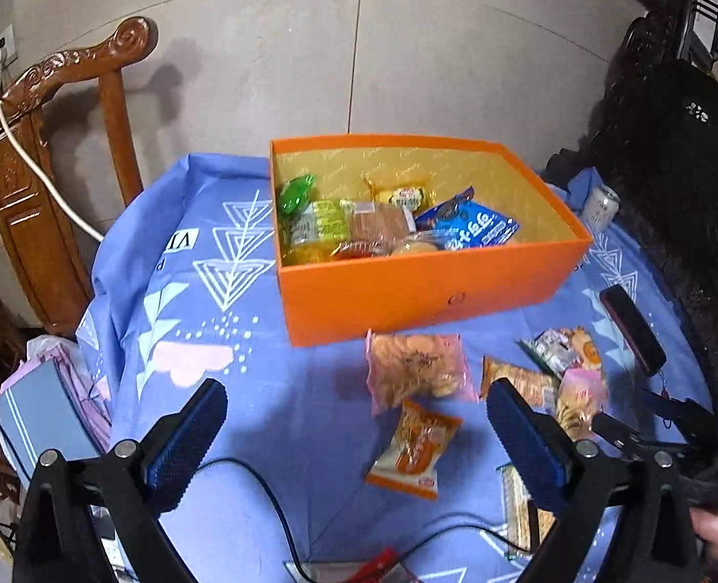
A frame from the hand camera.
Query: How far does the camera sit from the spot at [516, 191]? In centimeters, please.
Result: Somewhere near 40.0 cm.
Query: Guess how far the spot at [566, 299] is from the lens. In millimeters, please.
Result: Approximately 375 mm.
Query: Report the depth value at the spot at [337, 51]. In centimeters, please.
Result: Around 37.2 cm.
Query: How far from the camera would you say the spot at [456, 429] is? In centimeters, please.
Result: About 25.1 cm from the camera.
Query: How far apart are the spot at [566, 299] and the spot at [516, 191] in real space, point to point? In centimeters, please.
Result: Around 16.9 cm, point to point.
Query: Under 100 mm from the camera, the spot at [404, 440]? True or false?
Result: false
